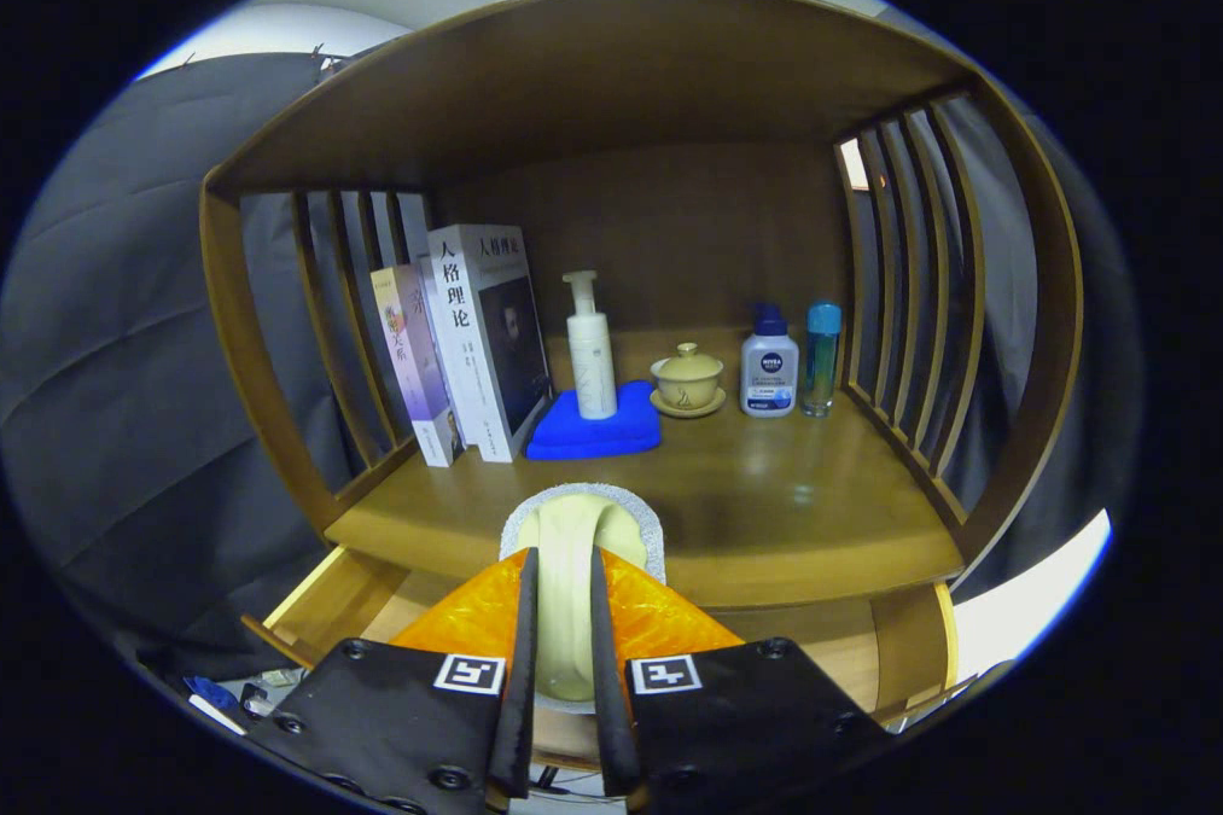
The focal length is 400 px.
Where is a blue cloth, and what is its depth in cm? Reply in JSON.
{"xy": [570, 436], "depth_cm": 39.5}
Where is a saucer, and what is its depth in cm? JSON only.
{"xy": [656, 400], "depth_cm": 45.6}
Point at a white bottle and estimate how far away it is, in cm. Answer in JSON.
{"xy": [769, 351], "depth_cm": 37.3}
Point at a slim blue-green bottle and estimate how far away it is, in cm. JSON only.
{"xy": [822, 321], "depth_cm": 34.0}
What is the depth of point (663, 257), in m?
0.443
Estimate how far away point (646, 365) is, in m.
0.510
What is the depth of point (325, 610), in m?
0.258
